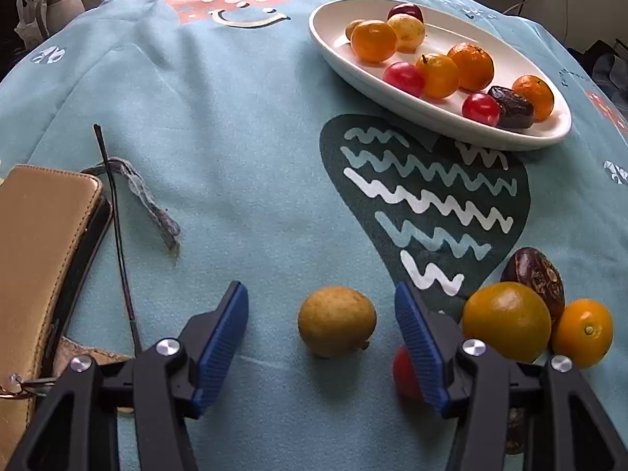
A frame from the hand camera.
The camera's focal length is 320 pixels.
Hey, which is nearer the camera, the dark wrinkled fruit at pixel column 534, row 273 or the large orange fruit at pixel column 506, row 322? the large orange fruit
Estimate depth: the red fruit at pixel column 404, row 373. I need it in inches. ~4.0 in
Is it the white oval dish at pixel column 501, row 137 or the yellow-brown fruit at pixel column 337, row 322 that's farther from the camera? the white oval dish
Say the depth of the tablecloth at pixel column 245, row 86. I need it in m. ~0.201 m
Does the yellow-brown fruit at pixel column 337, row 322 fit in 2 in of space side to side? yep
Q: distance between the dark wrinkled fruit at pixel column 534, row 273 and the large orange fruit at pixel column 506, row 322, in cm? ~4.2 cm
